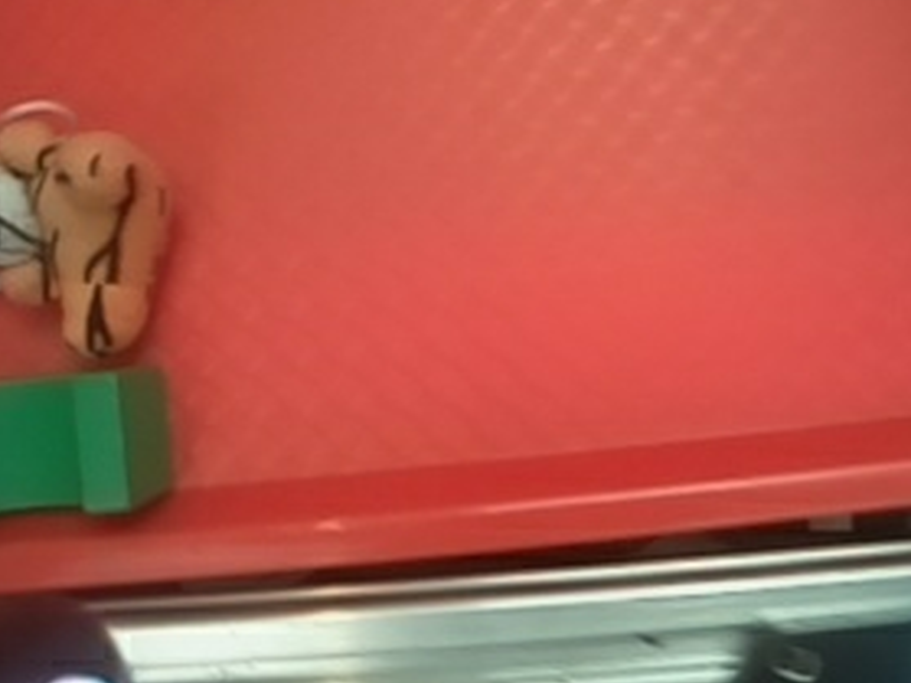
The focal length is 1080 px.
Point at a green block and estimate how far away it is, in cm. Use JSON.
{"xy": [14, 455], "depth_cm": 23.6}
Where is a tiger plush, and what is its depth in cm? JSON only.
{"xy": [57, 233], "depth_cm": 23.1}
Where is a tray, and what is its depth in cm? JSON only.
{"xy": [863, 135], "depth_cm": 26.2}
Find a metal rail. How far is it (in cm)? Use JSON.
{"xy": [504, 648], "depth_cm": 25.0}
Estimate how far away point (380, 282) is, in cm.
26.2
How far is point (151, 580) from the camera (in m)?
0.241
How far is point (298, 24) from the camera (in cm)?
26.7
